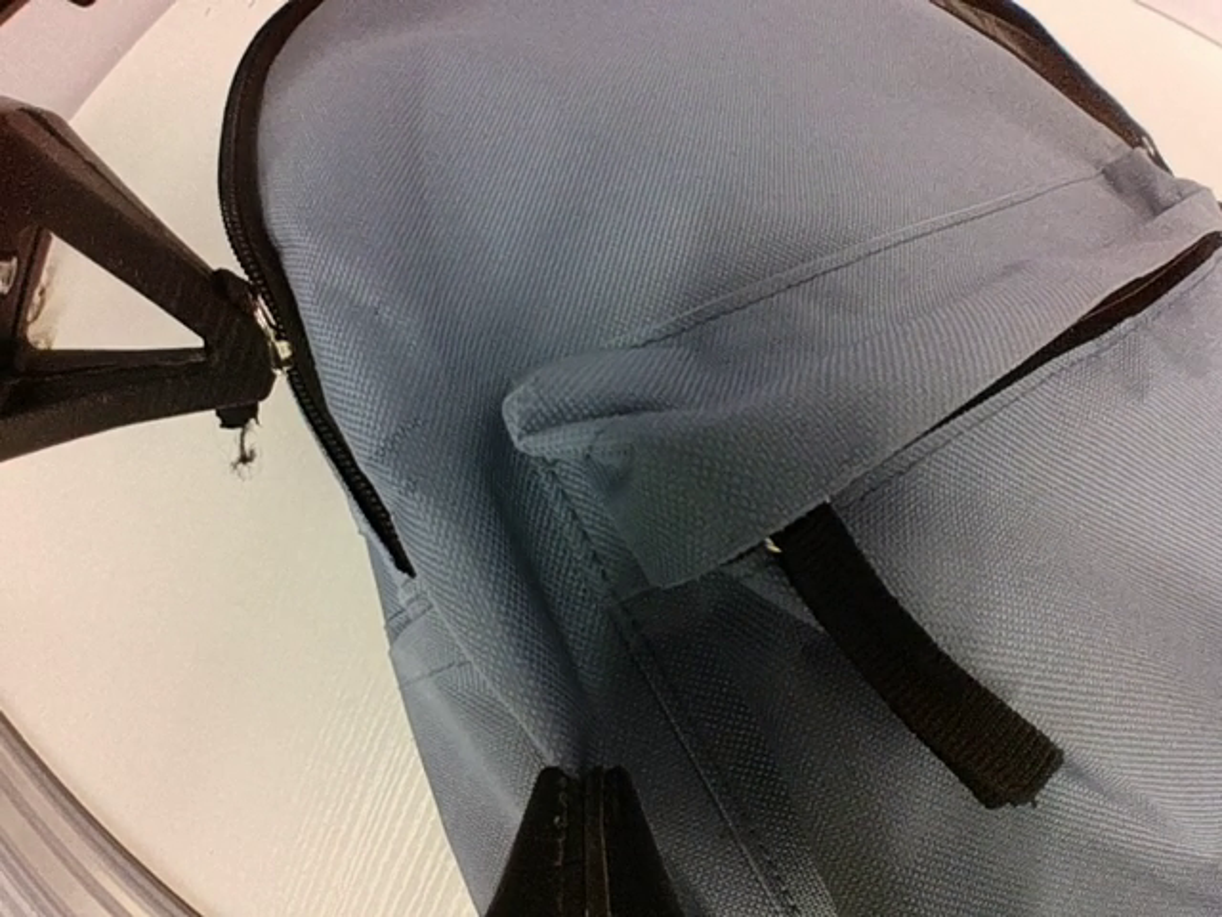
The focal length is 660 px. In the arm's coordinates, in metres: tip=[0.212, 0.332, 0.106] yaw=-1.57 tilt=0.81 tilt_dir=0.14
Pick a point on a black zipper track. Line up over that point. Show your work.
Black zipper track: at (252, 228)
Where the gripper would land: (654, 735)
Offset right in the image ≈ -0.079 m
Offset up in the image ≈ 0.110 m
Image right, in the arm's axes = (cos(yaw), sin(yaw)) = (cos(-1.57), sin(-1.57)) = (0.001, -1.000)
Image up, in the arm's axes = (-sin(yaw), cos(yaw)) = (1.000, 0.001)
Move = offset right × image right + offset up × image up = -0.079 × (0.001, -1.000) + 0.110 × (1.000, 0.001) = (0.110, 0.079) m
Target = tip + move = (0.212, 0.332) + (0.110, 0.079) = (0.322, 0.411) m
Length of the move = √(0.110² + 0.079²) = 0.135 m
Lined up already (within 0.02 m)? 0.135 ≥ 0.02, so no
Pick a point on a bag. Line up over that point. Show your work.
Bag: at (867, 686)
Where the gripper would land: (654, 735)
Offset right in the image ≈ 0.055 m
Offset up in the image ≈ 0.013 m
Image right, in the arm's axes = (cos(yaw), sin(yaw)) = (cos(-1.57), sin(-1.57)) = (0.001, -1.000)
Image up, in the arm's axes = (-sin(yaw), cos(yaw)) = (1.000, 0.001)
Move = offset right × image right + offset up × image up = 0.055 × (0.001, -1.000) + 0.013 × (1.000, 0.001) = (0.013, -0.055) m
Target = tip + move = (0.212, 0.332) + (0.013, -0.055) = (0.225, 0.277) m
Length of the move = √(0.013² + (-0.055)²) = 0.057 m
Lined up already (within 0.02 m)? 0.057 ≥ 0.02, so no
